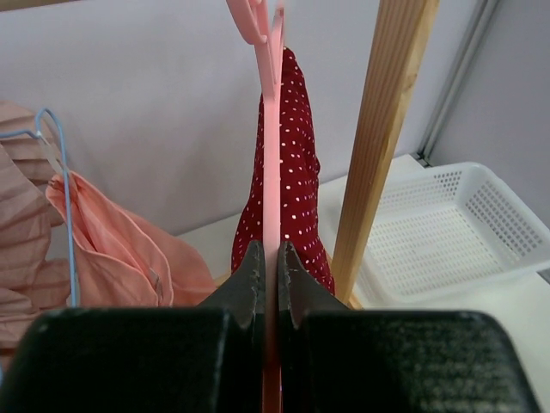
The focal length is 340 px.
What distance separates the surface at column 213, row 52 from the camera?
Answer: Roughly 48.9 cm
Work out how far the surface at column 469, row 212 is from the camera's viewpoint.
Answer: Roughly 74.9 cm
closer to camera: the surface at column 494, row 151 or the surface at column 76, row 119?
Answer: The surface at column 76, row 119
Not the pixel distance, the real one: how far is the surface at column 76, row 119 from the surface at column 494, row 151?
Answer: Roughly 82.0 cm
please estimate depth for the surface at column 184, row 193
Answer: Roughly 65.9 cm
